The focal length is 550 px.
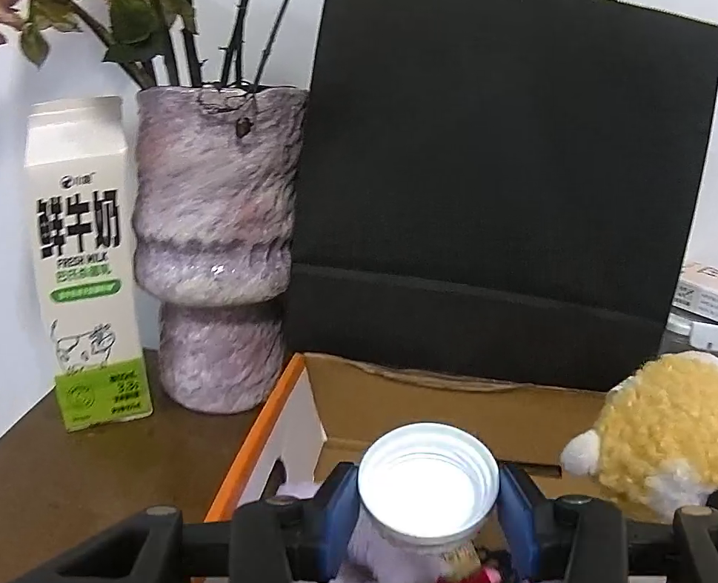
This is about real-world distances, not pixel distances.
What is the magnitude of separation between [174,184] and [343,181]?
4.27 inches

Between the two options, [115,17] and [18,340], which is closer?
[115,17]

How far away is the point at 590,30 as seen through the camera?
0.917ft

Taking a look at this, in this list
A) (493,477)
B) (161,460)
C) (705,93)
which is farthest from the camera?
(161,460)

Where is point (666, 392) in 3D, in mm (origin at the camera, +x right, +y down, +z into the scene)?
(90, 29, 142)

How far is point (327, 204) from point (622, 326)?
204mm

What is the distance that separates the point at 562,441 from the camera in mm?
350

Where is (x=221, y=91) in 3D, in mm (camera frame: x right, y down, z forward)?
(-86, -123, 317)

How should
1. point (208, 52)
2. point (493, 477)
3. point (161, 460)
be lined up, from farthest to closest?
point (208, 52) > point (161, 460) > point (493, 477)

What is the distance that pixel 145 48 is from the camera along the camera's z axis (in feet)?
1.06

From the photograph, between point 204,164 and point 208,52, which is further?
point 208,52

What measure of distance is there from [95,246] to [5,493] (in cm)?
17.5

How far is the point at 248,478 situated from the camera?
9.63 inches

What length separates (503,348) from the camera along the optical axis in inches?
13.70

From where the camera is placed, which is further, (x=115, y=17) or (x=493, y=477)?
(x=115, y=17)

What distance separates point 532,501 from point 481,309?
0.24 meters

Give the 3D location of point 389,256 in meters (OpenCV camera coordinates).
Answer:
(0.019, -0.022, 0.346)

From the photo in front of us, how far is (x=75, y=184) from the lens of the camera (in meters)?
0.32

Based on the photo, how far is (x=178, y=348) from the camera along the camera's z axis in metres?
0.40

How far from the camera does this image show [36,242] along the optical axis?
1.038 feet

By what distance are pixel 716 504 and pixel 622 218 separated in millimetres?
224

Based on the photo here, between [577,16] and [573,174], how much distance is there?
98 mm

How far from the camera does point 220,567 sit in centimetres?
9.5
